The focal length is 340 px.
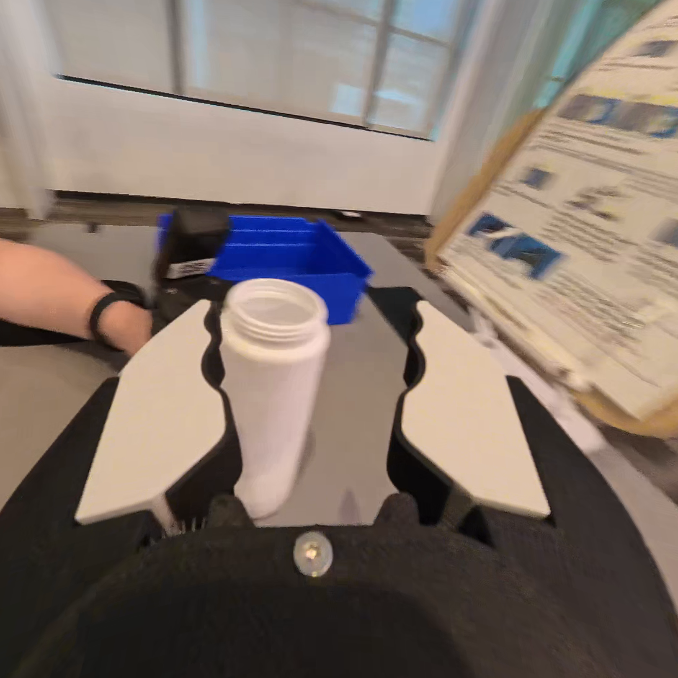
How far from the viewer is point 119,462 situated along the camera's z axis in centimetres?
6.6

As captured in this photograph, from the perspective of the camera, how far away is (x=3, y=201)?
199.7 cm

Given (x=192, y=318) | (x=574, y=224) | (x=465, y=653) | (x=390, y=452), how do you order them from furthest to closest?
1. (x=574, y=224)
2. (x=192, y=318)
3. (x=390, y=452)
4. (x=465, y=653)

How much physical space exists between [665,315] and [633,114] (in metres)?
0.205

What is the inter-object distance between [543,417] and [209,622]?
3.00 inches

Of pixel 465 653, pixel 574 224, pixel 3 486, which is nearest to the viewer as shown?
pixel 465 653

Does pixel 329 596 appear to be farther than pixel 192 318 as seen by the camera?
No

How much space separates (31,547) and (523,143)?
529mm

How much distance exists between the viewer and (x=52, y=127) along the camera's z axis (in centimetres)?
202.1

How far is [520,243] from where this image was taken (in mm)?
398

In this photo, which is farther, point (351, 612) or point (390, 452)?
point (390, 452)

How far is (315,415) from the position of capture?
40.4 centimetres

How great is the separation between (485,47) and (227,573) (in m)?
3.937

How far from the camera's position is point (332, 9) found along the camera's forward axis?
2304mm

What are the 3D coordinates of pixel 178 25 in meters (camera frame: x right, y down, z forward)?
(-1.066, -2.057, 2.016)

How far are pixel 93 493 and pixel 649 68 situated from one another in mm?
537

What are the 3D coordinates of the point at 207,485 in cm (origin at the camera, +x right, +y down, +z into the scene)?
(-2.7, 3.0, 7.0)

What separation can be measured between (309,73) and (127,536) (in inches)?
126.61

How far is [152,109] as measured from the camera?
2.182 m

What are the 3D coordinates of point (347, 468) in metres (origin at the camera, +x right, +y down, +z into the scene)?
(0.006, 0.133, 0.361)

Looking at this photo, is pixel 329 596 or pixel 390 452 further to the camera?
pixel 390 452

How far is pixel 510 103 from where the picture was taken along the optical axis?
2.947m

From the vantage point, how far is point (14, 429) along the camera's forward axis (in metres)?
0.311
